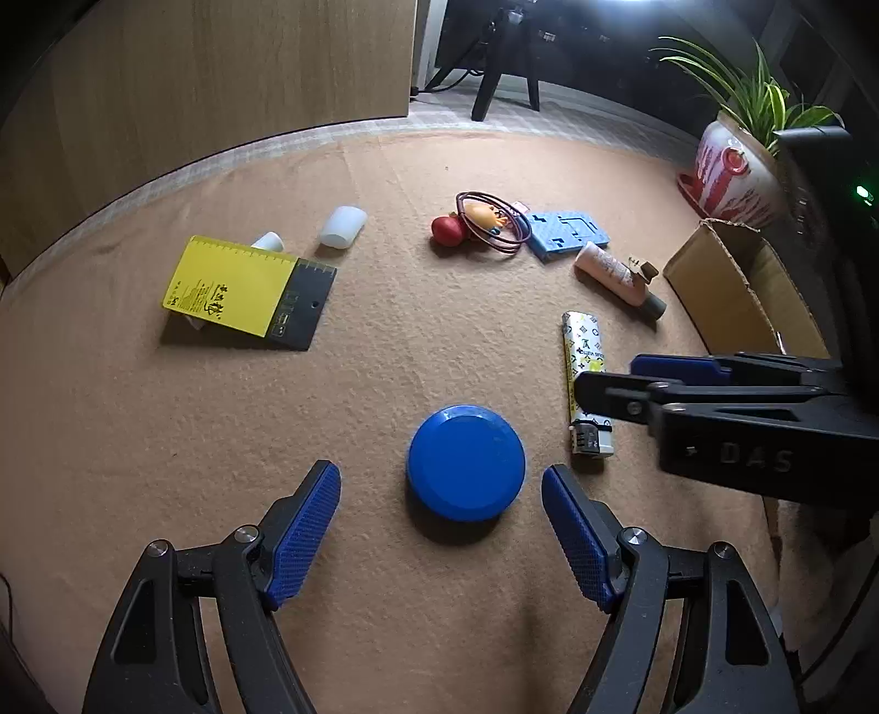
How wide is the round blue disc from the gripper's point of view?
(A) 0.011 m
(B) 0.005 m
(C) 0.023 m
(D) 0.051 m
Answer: D
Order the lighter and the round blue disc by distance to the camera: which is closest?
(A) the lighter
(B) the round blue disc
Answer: B
